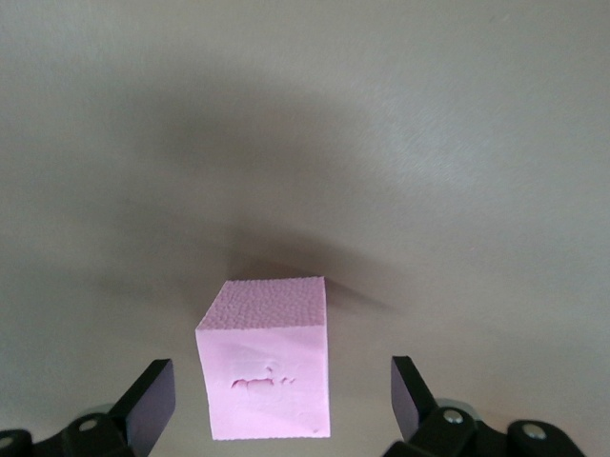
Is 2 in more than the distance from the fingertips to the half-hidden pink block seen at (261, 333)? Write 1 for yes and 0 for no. 1
